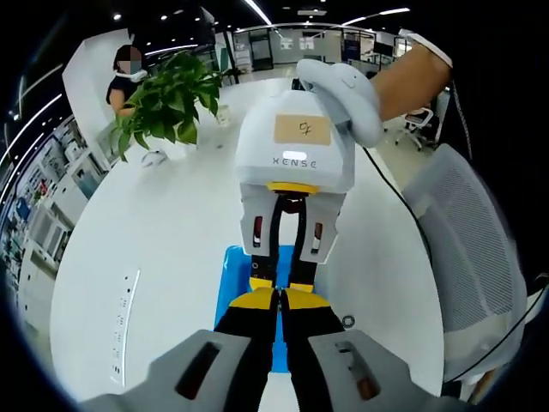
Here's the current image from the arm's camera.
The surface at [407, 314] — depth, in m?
I'd estimate 0.190 metres.

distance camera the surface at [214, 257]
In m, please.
0.299 metres, roughly.

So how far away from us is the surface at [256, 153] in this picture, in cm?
I'd say 7.8 centimetres.

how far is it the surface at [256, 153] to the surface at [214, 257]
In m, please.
roughly 0.268 metres

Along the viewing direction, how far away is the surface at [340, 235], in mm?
It's 302 millimetres away.

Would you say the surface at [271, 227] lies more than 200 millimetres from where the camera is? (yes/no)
no

